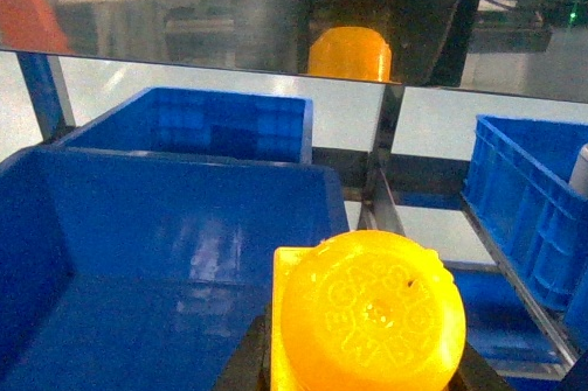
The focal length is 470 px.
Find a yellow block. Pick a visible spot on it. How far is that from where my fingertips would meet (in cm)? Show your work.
Where the fingertips would meet: at (343, 335), depth ≈ 10.0 cm
Yellow block: at (366, 291), depth ≈ 6.9 cm
Ahead = object depth - fingertip depth = 6.9 - 10.0 = -3.1 cm
Right of the fingertips ≈ 0.1 cm
Down from the fingertips ≈ -1.4 cm
Total distance = √(ahead² + right² + down²) = √((-3.1)² + 0.1² + (-1.4)²) = 3.4 cm
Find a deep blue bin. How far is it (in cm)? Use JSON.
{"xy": [94, 283], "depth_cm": 59.6}
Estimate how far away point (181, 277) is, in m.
0.61
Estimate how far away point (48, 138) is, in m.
0.95
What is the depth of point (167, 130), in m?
0.98
